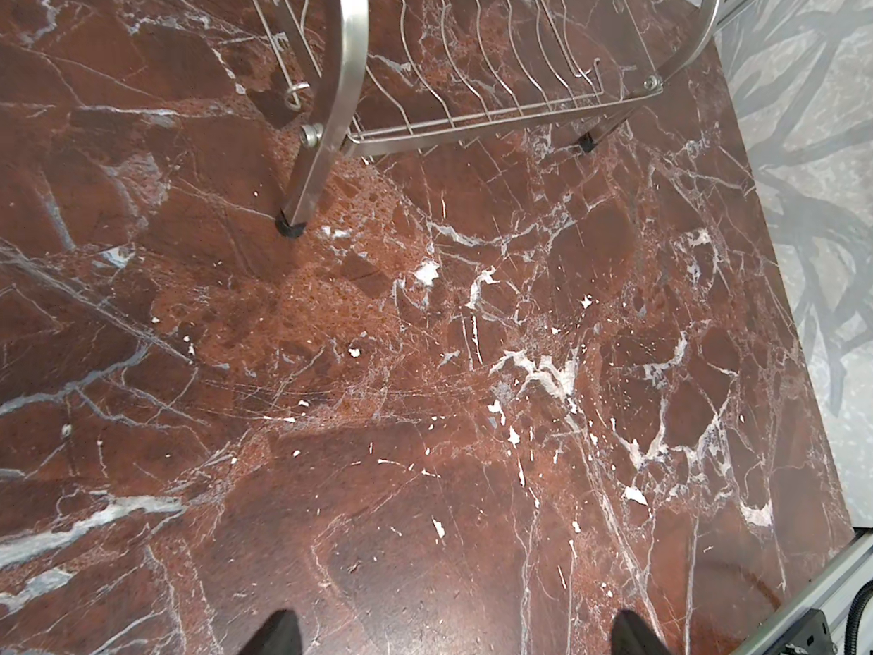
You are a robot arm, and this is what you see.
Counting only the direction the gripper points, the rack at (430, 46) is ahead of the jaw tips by 37.9 cm.
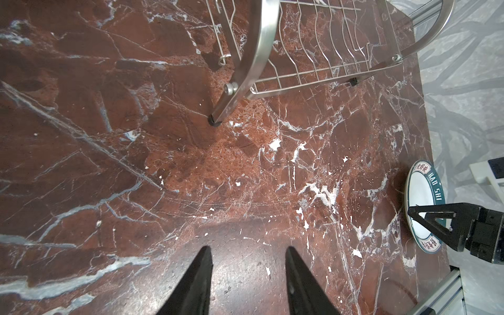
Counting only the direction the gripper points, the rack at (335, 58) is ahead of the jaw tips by 32.4 cm.
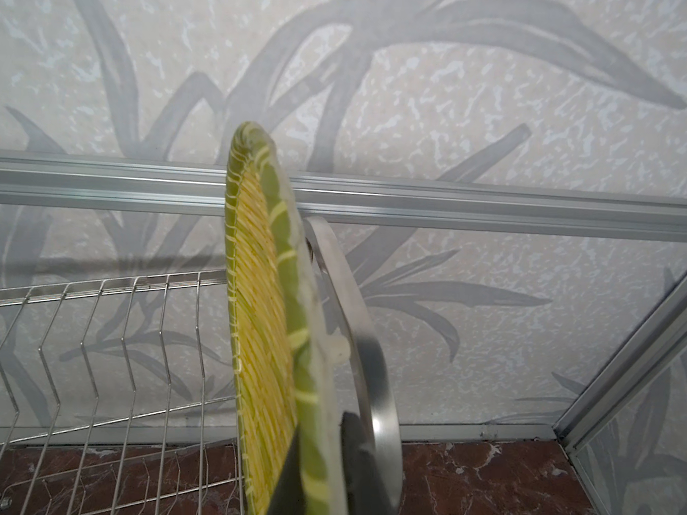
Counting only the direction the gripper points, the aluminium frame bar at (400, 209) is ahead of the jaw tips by 21.5 cm.
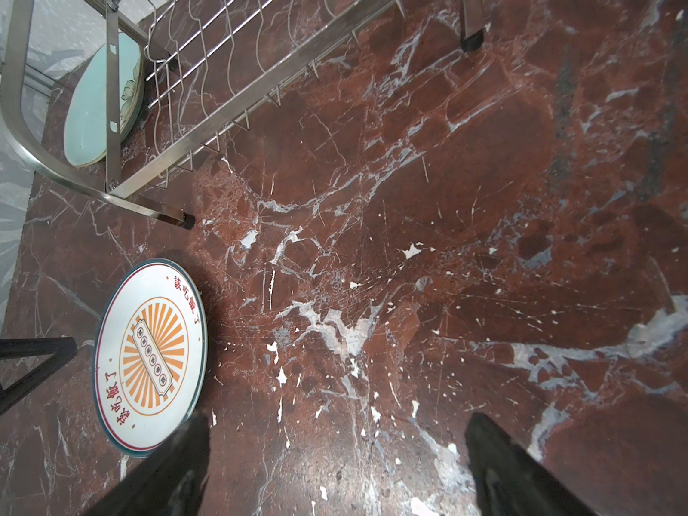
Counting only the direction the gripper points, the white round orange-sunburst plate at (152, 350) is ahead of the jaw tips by 17.9 cm.
